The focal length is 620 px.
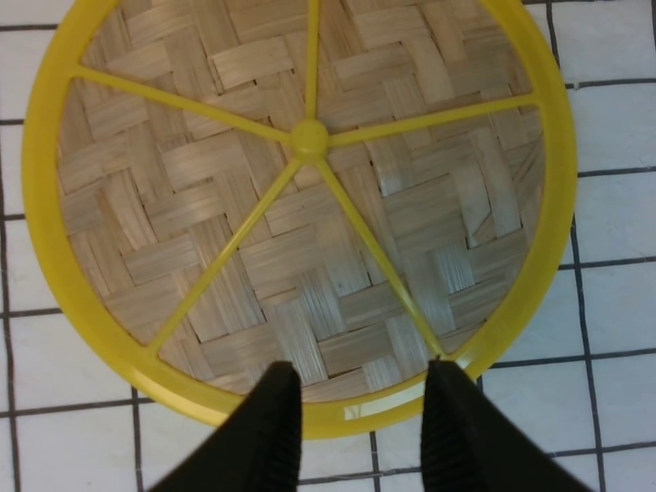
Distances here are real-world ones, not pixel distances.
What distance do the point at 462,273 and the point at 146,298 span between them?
0.388 ft

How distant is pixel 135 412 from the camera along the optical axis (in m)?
0.248

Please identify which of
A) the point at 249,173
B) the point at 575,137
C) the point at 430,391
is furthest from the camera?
the point at 575,137

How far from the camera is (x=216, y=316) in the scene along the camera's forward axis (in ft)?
0.744

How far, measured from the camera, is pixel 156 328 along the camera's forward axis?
0.754 ft

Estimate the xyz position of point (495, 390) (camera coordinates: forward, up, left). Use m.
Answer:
(0.254, -0.060, -0.069)

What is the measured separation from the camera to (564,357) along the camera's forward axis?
0.256 meters

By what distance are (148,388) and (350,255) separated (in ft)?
0.295

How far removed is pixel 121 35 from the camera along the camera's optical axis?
239 mm

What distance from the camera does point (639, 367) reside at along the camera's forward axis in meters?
0.257

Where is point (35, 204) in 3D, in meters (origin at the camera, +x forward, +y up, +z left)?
(0.237, 0.015, 0.109)

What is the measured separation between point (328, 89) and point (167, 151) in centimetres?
6.3

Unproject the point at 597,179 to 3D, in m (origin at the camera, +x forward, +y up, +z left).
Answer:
(0.262, 0.029, -0.116)

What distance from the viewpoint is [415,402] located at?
231mm

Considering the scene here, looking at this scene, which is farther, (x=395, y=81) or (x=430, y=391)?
(x=395, y=81)

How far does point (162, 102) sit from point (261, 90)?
0.119 feet

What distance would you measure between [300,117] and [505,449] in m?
0.164

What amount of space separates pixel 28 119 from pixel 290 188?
0.345 feet

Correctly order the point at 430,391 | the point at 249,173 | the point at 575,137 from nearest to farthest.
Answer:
the point at 430,391 → the point at 249,173 → the point at 575,137

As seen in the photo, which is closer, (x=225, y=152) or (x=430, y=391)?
(x=430, y=391)

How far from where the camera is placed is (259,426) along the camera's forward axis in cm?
8.9

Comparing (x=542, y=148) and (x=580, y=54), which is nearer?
(x=542, y=148)

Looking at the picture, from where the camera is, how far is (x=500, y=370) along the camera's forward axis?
254 mm
